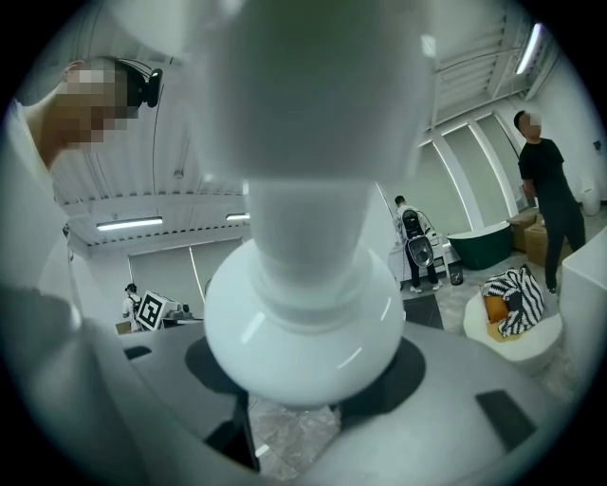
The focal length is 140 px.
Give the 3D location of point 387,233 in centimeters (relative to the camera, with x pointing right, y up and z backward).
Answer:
(191.6, 18.2, -291.7)

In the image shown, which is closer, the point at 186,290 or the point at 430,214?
the point at 430,214

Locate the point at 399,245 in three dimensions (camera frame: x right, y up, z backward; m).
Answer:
(1.989, -0.085, -2.572)

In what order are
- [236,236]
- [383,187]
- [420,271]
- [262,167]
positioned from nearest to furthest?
1. [262,167]
2. [420,271]
3. [383,187]
4. [236,236]

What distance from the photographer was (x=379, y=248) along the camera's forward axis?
10.009 feet

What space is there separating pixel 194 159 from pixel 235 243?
3.40 metres

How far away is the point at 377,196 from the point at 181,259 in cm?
533.1

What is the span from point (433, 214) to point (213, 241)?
5.74 m

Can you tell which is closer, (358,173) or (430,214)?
(358,173)

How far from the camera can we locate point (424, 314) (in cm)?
56.7

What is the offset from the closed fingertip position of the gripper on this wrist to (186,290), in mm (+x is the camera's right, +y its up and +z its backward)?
(-3086, -1284, -3024)

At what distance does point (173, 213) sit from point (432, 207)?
17.326ft

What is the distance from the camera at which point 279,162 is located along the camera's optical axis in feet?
0.17

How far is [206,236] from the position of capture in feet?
12.61

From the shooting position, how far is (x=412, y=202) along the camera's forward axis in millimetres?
2529

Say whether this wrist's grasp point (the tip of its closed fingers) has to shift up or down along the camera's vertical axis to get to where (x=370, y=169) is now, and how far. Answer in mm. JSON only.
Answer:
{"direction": "up", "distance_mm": 83}

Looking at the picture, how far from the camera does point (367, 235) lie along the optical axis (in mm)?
3212

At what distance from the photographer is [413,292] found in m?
2.02

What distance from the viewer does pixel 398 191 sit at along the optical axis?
2674 millimetres

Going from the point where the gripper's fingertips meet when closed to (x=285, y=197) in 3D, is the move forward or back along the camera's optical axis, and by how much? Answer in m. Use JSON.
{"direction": "back", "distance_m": 0.053}

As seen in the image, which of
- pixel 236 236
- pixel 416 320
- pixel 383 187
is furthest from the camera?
pixel 236 236

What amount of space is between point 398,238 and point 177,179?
4194mm

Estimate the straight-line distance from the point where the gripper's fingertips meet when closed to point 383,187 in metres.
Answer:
3.57

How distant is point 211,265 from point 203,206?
1981 millimetres

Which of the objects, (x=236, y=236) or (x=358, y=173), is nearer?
(x=358, y=173)

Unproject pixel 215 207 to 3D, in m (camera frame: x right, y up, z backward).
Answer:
(-1.927, 0.760, -2.903)

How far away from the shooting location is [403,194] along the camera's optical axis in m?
2.62
